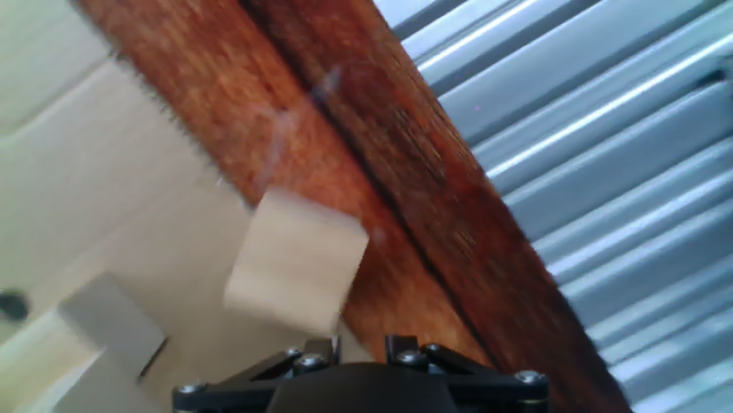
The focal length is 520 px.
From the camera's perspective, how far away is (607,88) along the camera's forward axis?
1.180 feet

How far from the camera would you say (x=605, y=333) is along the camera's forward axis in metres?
0.408

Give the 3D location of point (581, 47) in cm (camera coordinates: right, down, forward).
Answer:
(14.2, -10.4, 35.0)

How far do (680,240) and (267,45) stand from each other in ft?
1.098

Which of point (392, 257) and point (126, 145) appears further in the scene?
point (392, 257)

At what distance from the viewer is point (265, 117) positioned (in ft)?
1.079

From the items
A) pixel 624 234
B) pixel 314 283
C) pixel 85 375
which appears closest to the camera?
pixel 85 375

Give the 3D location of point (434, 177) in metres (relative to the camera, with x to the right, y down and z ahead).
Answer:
(0.045, -0.017, 0.355)

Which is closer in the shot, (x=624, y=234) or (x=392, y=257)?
(x=392, y=257)

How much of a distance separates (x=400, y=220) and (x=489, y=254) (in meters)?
0.072

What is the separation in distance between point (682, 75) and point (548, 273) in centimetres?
16.7

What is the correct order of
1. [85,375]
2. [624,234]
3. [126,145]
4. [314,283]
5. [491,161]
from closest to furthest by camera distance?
1. [85,375]
2. [314,283]
3. [126,145]
4. [491,161]
5. [624,234]

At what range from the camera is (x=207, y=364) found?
1.187ft

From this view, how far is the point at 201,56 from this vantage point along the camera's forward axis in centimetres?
31.4

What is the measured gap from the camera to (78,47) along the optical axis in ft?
0.993

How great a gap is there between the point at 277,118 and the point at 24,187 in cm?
15.9

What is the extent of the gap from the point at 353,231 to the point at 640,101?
0.229 meters

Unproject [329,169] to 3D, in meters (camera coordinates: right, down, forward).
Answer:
(-0.027, -0.022, 0.344)

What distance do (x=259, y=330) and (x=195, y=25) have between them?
0.204 meters

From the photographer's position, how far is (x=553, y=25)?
34.4cm

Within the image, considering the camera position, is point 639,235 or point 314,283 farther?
point 639,235

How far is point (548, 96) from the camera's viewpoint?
0.355m

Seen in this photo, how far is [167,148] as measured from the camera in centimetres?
32.4
